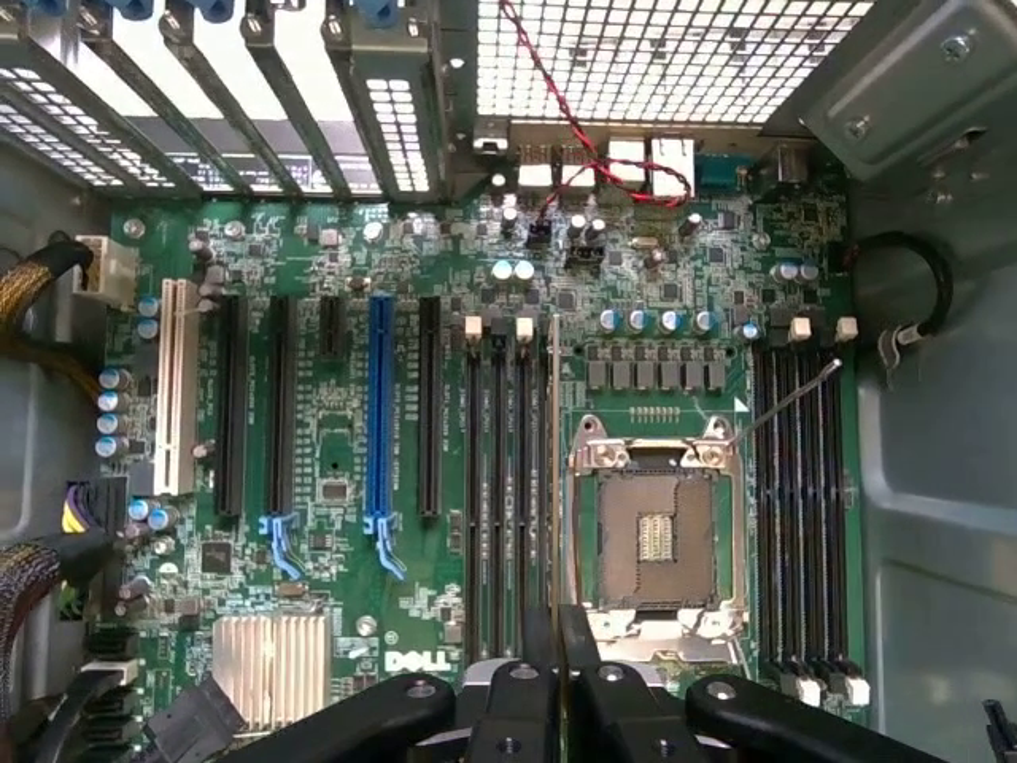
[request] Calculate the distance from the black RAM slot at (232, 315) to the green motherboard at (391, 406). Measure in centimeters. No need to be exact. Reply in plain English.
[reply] 7 centimeters or so.
